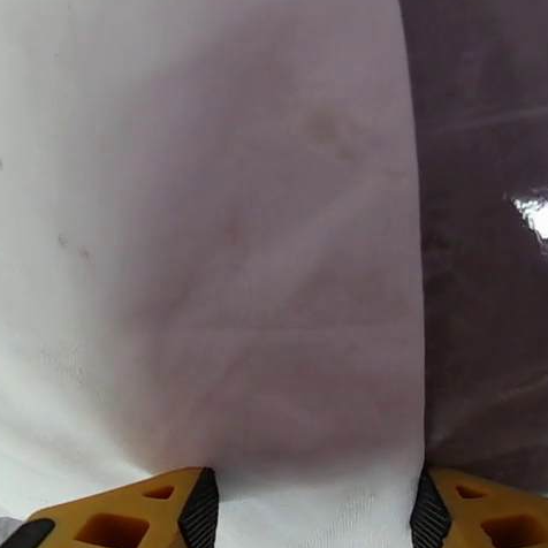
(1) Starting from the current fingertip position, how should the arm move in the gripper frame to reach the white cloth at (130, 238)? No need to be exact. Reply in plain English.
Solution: Approximately 3 cm to the left, 5 cm up and 1 cm forward.
